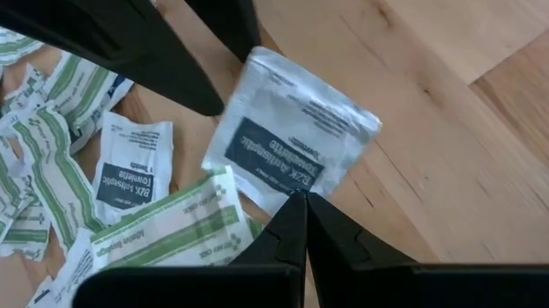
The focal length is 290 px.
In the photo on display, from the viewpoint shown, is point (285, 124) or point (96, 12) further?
point (285, 124)

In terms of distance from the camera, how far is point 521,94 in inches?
3.67

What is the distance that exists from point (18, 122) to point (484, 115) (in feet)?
0.758

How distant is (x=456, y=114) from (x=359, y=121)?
0.112ft

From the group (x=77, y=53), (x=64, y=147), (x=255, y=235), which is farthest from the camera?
(x=64, y=147)

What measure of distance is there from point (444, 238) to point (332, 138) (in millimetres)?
51

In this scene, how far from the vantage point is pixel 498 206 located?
0.302 ft

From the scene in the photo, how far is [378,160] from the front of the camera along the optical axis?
0.106 m

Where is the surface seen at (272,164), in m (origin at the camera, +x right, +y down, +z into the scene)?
(-0.001, 0.004, 0.113)

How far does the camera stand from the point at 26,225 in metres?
0.162

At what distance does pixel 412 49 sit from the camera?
10.7 cm

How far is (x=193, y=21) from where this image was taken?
0.143m

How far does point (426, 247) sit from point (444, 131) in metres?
0.041

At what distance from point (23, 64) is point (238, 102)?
16.7 cm

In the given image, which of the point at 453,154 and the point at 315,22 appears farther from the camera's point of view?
the point at 315,22

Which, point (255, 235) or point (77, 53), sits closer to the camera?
point (77, 53)

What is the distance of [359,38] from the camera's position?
0.374ft

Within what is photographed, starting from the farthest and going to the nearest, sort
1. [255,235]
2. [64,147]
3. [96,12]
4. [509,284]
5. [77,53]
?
1. [64,147]
2. [255,235]
3. [77,53]
4. [96,12]
5. [509,284]

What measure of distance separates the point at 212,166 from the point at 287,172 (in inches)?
1.31

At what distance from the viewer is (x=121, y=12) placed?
7.1 centimetres

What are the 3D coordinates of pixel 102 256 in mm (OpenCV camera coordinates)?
(-82, 49, 137)

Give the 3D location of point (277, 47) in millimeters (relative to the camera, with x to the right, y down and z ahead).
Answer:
(1, -47, 126)

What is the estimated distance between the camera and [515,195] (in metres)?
0.091
